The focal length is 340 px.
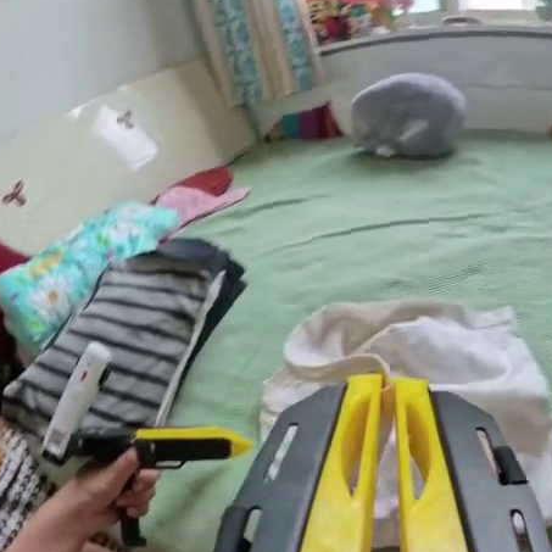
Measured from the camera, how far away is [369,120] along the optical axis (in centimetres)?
113.3

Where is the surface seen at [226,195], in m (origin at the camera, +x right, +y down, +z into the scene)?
(-0.190, -0.297, 1.311)

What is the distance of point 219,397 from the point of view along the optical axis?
50.7 cm

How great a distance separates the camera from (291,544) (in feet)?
0.181

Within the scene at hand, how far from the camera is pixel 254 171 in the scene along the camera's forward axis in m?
1.514

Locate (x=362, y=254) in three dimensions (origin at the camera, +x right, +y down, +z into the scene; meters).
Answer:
(0.163, -0.046, 0.658)

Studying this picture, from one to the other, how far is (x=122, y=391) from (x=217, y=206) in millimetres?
855

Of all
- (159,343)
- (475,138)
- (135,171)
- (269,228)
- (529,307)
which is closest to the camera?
(529,307)

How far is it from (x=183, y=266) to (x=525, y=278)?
552 mm

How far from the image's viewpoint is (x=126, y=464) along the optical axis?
29.0cm

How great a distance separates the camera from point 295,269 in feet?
2.287

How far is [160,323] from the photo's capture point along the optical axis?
546mm

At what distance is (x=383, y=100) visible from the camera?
1.052 metres

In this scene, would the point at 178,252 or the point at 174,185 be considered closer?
the point at 178,252

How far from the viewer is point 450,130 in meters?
0.997

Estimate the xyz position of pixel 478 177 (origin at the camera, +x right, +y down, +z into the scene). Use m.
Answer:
(0.523, -0.309, 0.842)

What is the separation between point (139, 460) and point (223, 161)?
61.85 inches

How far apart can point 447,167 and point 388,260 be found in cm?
55.4

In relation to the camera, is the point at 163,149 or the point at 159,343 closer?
the point at 159,343

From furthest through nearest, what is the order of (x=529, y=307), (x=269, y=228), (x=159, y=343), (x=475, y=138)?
(x=475, y=138), (x=269, y=228), (x=159, y=343), (x=529, y=307)

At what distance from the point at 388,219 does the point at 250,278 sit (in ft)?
1.061

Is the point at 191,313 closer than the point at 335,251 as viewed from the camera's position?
Yes

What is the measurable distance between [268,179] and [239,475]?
44.52 inches
